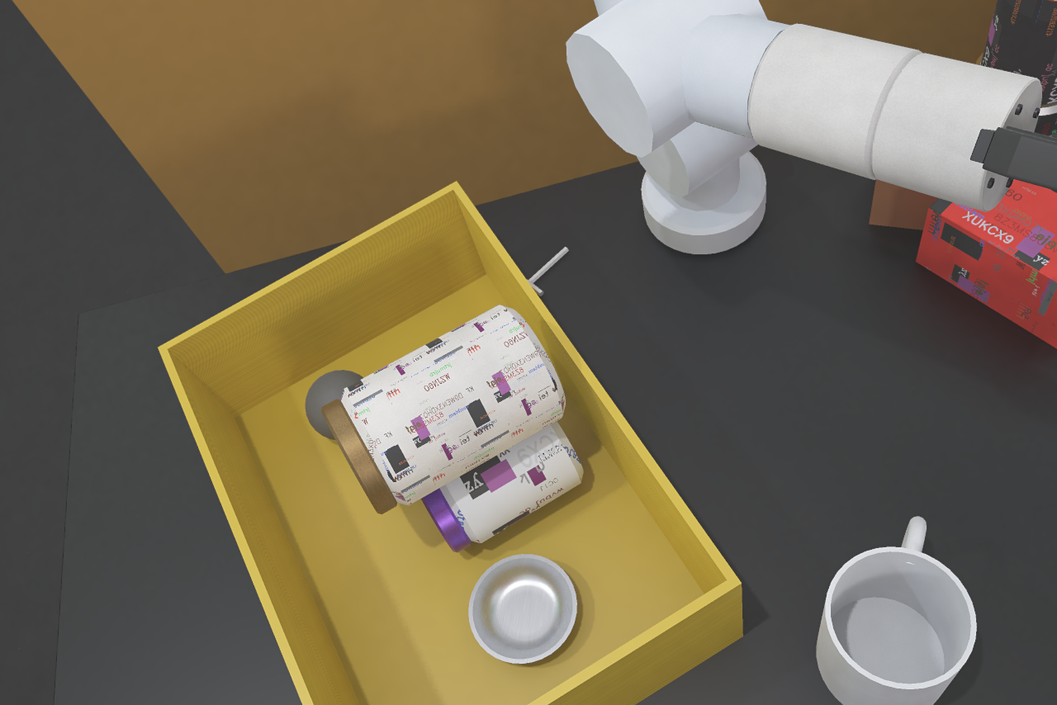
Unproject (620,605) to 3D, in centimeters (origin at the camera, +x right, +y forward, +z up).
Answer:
(6.5, 71.9, -18.0)

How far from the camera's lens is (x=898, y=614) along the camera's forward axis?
2.229 feet

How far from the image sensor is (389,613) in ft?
2.453

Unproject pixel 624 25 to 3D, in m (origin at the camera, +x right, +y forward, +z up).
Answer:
(0.051, 0.539, 0.174)

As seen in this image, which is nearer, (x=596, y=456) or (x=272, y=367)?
(x=596, y=456)

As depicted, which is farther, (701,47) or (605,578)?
(605,578)

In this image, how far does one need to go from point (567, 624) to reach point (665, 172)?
1.149 feet

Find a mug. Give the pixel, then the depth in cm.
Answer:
(894,626), 67.6 cm

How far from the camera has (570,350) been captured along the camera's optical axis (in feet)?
2.280

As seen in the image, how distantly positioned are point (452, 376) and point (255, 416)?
279 millimetres

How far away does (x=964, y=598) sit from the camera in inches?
23.17

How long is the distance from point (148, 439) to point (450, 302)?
28.5 cm

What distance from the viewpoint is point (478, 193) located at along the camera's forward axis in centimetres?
138.0

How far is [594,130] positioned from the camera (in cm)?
131.9

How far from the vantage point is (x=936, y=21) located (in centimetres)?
126.8

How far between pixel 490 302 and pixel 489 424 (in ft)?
0.771

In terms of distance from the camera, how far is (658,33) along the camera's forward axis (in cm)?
53.5

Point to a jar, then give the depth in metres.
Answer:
[504,488], 0.712 metres

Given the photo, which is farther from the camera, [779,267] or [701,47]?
[779,267]
